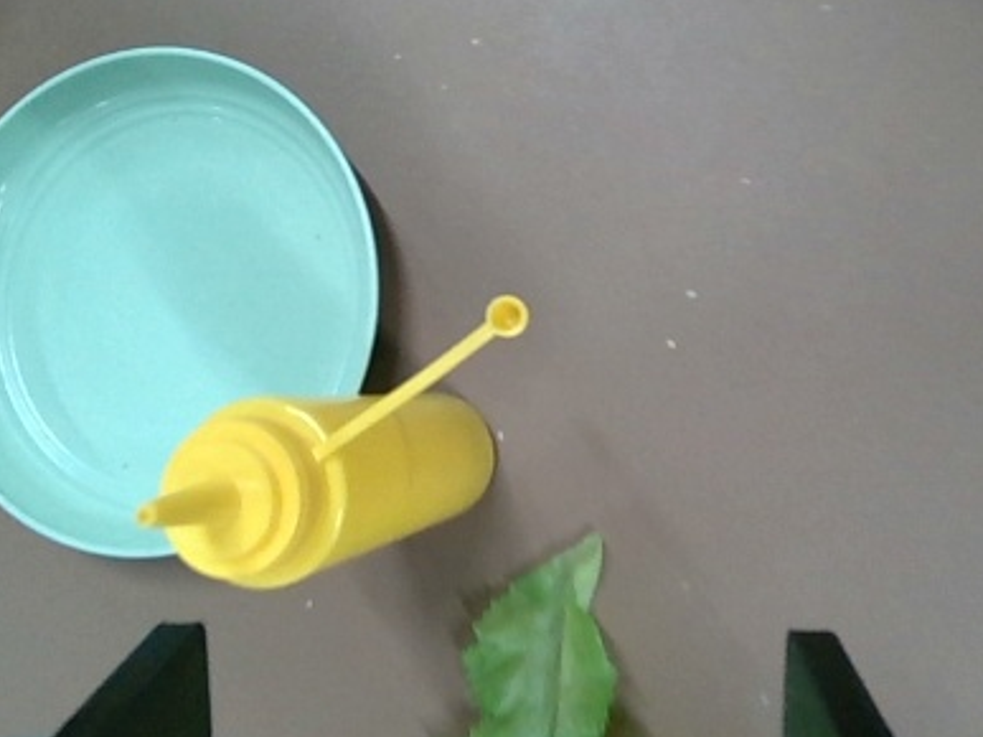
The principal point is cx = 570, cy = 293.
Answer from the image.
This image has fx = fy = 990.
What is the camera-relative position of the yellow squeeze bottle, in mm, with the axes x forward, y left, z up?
[231, 67, -45]
